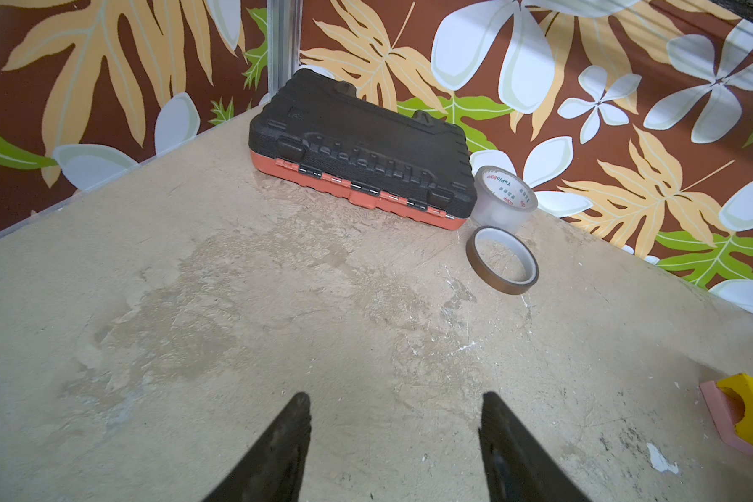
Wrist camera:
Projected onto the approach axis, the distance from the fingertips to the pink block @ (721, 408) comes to 13.5 centimeters.
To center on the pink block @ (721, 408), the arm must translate right.
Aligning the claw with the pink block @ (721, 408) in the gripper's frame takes 35.4 centimeters right and 19.3 centimeters down.
